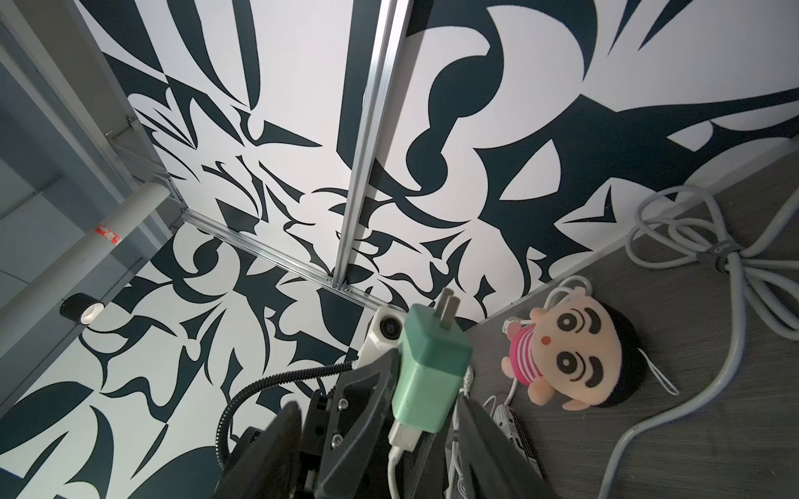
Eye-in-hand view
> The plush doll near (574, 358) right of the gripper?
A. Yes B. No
A
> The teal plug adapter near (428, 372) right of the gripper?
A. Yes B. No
A
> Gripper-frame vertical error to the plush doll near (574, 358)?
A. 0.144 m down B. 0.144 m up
A
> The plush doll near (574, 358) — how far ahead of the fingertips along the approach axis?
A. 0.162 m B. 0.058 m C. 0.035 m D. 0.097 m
A
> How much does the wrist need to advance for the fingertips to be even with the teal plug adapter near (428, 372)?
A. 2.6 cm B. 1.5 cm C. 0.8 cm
A
